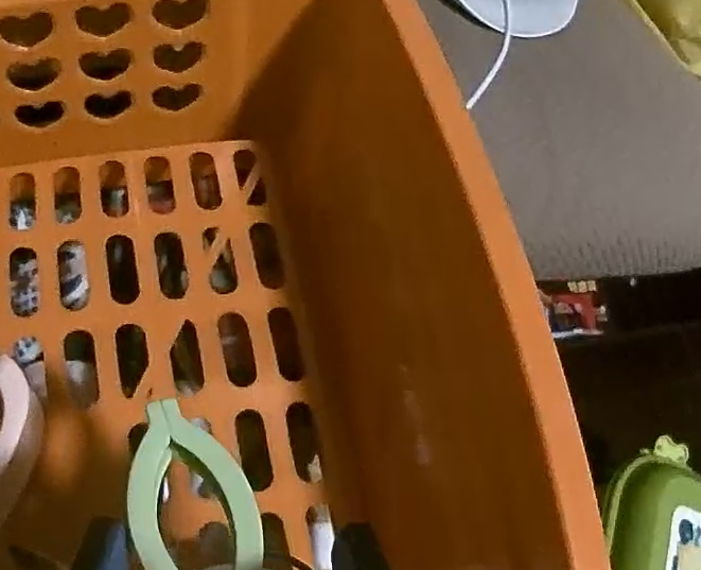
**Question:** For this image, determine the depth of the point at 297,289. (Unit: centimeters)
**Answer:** 22.4 centimeters

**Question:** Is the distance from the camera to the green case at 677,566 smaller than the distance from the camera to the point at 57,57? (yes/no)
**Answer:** no

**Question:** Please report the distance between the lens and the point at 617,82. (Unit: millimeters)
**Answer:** 516 millimeters

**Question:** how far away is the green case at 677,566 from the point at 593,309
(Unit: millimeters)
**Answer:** 437 millimeters

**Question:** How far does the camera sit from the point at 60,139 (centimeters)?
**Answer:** 22.3 centimeters

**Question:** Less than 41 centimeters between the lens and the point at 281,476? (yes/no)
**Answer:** yes

